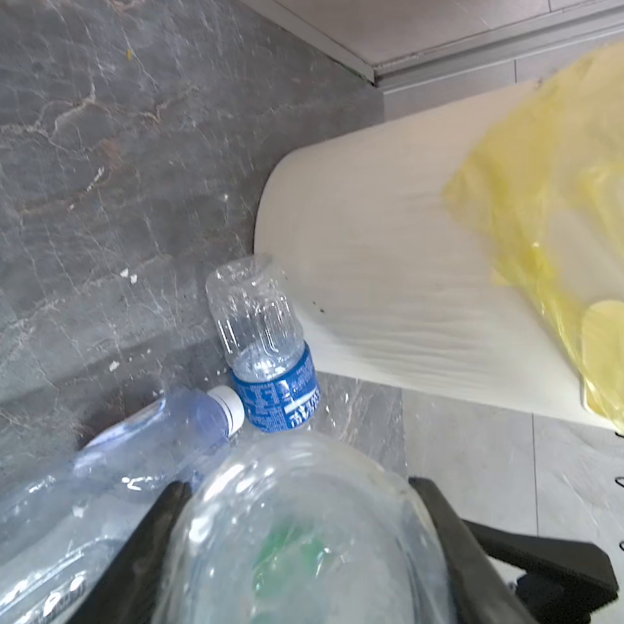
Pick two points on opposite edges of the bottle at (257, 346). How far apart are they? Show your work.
True size ≈ 6.0 cm
Edges: (225, 357), (302, 332)
Size in pixels = √((302 - 225)² + (357 - 332)²) = 81 px
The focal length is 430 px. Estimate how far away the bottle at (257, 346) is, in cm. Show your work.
Distance from the camera = focal length × true size / size in pixels = 430 × 6.0 / 81 = 31.9 cm
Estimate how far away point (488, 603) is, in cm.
6.1
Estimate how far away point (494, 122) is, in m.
0.284
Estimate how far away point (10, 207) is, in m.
0.221
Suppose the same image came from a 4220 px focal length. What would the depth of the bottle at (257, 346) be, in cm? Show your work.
Distance from the camera = focal length × true size / size in pixels = 4220 × 6.0 / 81 = 312.6 cm
